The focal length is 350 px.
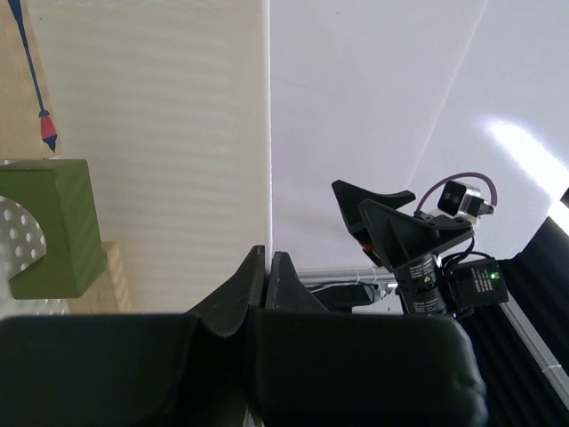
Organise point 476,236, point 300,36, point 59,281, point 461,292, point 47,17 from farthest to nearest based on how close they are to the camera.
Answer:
1. point 476,236
2. point 300,36
3. point 461,292
4. point 59,281
5. point 47,17

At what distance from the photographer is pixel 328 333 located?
33 millimetres

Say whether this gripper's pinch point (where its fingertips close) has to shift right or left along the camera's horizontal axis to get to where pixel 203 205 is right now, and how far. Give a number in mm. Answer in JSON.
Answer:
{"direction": "left", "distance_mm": 40}

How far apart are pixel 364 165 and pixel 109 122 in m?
0.62

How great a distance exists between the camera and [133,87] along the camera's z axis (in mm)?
177

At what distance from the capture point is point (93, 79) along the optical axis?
0.572ft

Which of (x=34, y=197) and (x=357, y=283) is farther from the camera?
(x=357, y=283)

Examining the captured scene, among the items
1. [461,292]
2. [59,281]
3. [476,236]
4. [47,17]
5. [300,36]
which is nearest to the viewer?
[47,17]

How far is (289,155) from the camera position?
2.293 feet

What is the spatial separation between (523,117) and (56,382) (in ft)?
2.86

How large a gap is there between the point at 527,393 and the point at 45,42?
2.19 metres

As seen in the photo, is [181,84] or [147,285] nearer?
[181,84]

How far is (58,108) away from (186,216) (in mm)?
84

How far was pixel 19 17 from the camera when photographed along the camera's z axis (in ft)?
0.53

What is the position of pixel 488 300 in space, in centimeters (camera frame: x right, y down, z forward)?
(24.2, 9.9, 41.1)

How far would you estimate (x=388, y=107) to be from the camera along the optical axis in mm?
651

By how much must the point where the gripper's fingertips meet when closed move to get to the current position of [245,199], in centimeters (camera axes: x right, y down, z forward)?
(-1.6, -2.6, 5.2)

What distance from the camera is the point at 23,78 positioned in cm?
16.6

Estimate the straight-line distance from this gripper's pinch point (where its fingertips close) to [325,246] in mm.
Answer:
762

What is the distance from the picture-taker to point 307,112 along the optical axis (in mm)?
640

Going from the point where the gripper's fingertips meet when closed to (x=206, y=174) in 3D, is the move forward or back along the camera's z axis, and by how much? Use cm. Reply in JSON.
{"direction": "forward", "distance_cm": 4.6}

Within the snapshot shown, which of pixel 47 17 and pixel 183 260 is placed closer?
pixel 47 17

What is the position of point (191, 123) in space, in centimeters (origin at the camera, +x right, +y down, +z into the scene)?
(-4.9, -5.0, 18.6)

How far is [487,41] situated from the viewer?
59.2 cm

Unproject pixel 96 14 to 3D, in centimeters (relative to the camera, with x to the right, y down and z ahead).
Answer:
(-8.9, -9.6, 16.4)

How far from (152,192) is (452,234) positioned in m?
0.30

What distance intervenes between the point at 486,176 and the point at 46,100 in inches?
33.46
